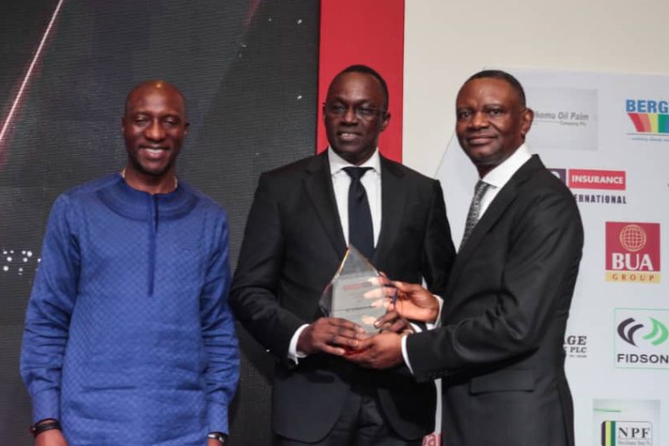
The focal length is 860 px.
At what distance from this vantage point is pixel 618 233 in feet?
13.1

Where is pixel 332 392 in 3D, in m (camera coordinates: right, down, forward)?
(-0.01, 0.51, 2.63)

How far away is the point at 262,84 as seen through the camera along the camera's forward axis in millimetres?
3904

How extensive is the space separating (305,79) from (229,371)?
1.67 metres

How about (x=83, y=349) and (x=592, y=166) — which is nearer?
(x=83, y=349)

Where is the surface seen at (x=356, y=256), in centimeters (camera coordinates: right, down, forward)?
(7, 10, 253)

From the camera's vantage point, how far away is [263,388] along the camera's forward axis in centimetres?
377

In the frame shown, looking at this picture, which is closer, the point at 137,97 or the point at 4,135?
the point at 137,97

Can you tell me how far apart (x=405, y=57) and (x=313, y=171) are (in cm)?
136

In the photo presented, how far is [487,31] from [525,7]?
23cm

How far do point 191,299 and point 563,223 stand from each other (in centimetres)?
110

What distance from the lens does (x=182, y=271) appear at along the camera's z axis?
256 cm

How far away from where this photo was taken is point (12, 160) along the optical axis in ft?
12.5

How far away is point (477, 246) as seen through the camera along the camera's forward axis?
248cm

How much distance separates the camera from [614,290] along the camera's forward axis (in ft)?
13.0

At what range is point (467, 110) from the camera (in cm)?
264

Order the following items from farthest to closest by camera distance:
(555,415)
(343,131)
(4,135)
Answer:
(4,135) → (343,131) → (555,415)

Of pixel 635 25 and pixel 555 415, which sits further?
pixel 635 25

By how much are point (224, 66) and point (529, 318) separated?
6.93 feet

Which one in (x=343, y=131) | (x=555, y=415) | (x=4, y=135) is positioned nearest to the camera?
(x=555, y=415)

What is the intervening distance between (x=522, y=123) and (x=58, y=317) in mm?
1500

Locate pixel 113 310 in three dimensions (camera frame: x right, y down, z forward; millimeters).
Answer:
(-626, 248, 2459)

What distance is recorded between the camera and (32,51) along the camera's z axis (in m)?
3.86
